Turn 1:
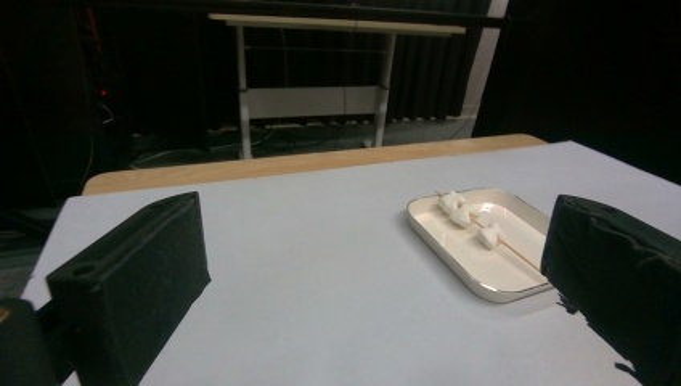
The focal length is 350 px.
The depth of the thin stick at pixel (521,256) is thirty-four centimetres.
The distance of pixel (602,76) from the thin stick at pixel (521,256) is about ninety-eight centimetres.
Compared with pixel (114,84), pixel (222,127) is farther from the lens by thirty-three centimetres.
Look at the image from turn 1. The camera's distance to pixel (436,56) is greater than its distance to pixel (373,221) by one hundred eighty-five centimetres.
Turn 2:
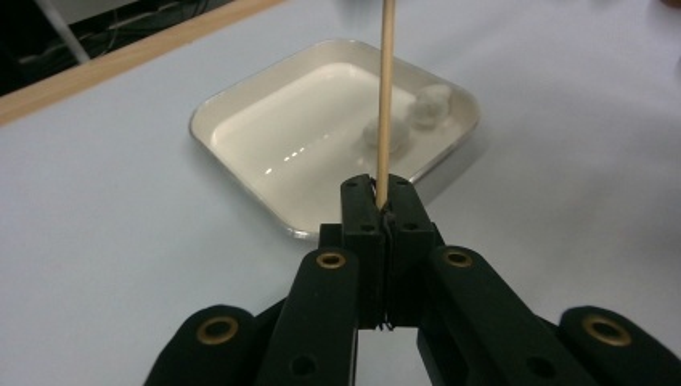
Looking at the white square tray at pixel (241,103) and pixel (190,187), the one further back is the white square tray at pixel (241,103).
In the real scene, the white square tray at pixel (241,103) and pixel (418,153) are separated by thirteen centimetres, point to point.
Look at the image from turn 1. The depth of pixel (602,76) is one hundred one centimetres.
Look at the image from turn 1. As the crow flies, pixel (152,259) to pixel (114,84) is one hundred ninety-four centimetres.
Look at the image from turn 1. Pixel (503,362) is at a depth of twenty-four centimetres.
